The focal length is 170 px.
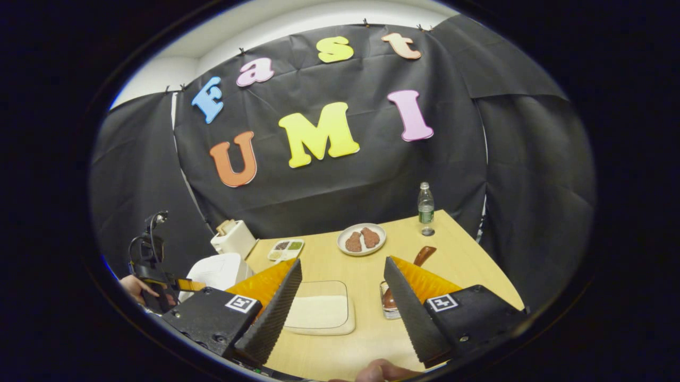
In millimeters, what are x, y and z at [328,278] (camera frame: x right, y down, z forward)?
(-41, 315, 500)

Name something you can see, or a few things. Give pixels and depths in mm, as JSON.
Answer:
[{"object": "wooden table", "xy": [467, 265], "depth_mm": 369}]

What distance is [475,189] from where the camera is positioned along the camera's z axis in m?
0.790

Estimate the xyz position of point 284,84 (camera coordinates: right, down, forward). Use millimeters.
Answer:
(-305, -672, 704)

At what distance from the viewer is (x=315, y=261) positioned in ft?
1.986

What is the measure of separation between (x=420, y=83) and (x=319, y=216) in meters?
1.001

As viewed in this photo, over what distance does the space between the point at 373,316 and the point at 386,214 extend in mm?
615

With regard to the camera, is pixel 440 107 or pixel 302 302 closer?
pixel 302 302

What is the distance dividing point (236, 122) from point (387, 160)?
2.758ft

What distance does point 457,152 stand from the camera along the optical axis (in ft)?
2.463

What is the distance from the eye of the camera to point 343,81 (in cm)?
71.6

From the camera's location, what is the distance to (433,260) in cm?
45.4

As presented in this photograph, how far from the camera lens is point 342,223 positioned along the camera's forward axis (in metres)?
0.881

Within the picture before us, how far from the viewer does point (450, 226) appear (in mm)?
585

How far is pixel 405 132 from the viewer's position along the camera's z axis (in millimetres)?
751

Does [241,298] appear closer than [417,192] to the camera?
Yes

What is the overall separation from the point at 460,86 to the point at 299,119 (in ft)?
3.228

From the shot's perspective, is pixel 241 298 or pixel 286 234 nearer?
pixel 241 298
